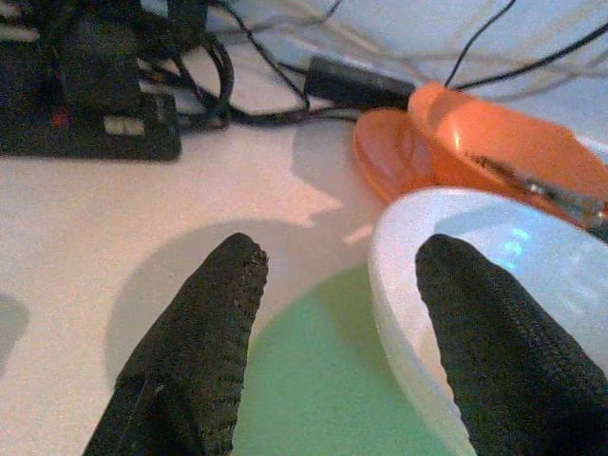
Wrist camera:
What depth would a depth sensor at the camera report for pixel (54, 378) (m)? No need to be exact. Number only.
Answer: 0.15
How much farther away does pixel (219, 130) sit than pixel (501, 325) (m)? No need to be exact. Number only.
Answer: 0.27
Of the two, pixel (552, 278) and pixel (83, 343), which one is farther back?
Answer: pixel (552, 278)
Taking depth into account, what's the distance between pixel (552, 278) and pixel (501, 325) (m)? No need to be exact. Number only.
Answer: 0.17
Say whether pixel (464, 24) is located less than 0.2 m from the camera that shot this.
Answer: No
